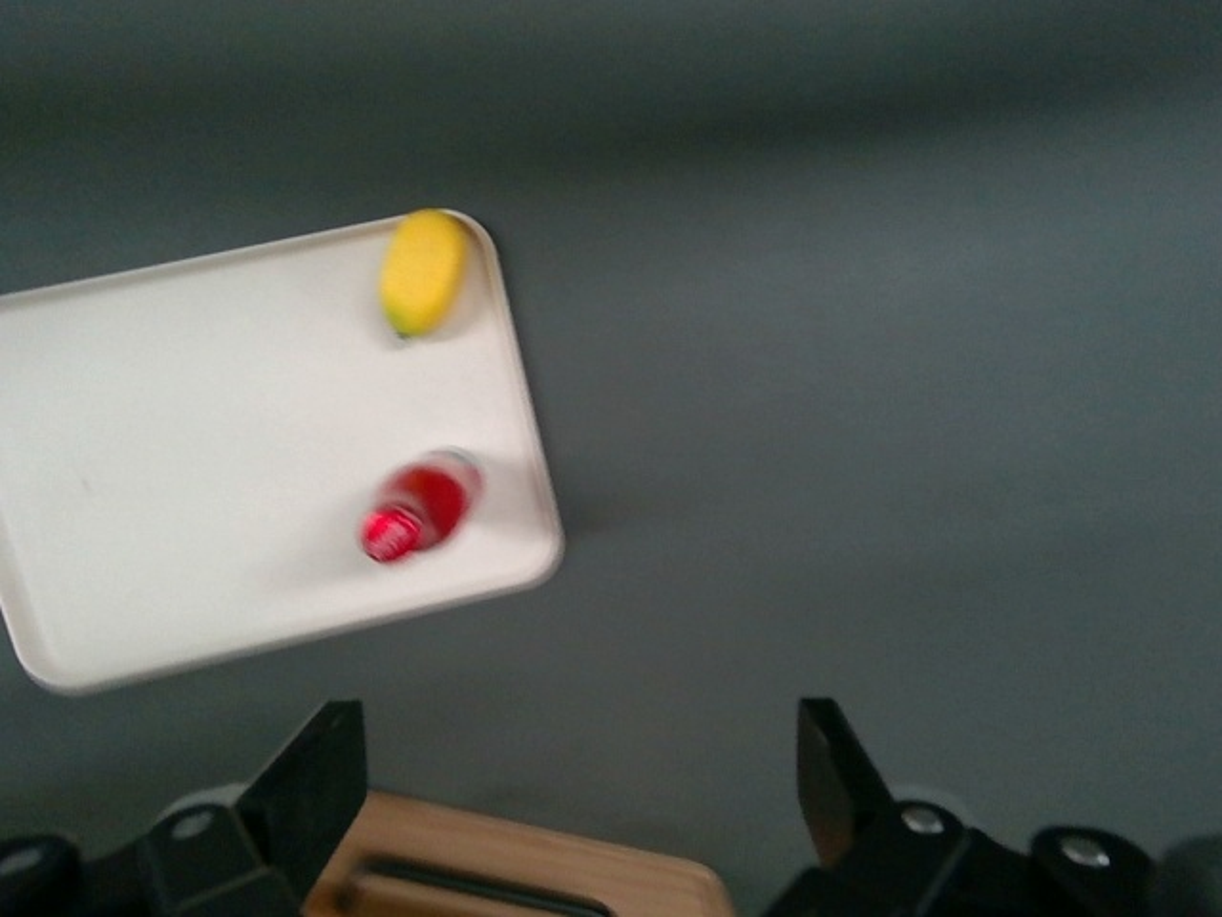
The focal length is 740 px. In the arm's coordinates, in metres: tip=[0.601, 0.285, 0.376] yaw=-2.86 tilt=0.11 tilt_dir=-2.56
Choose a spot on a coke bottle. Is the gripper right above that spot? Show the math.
Coke bottle: pixel (417, 509)
Spot straight below the gripper: (553, 485)
Gap right in the picture ≈ -0.076 m
Gap up in the picture ≈ 0.004 m
Picture right, in the arm's axes = (cos(yaw), sin(yaw)) = (cos(-2.86), sin(-2.86)) = (-0.961, -0.278)
Picture up, in the arm's axes = (-sin(yaw), cos(yaw)) = (0.278, -0.961)
Move = gap right * picture right + gap up * picture up = -0.076 * (-0.961, -0.278) + 0.004 * (0.278, -0.961) = (0.074, 0.017) m
Goal = tip + move = (0.601, 0.285) + (0.074, 0.017) = (0.675, 0.302) m
Length of the move = sqrt(0.074^2 + 0.017^2) = 0.076 m
Lined up (within 0.02 m)? 0.076 >= 0.02, so no
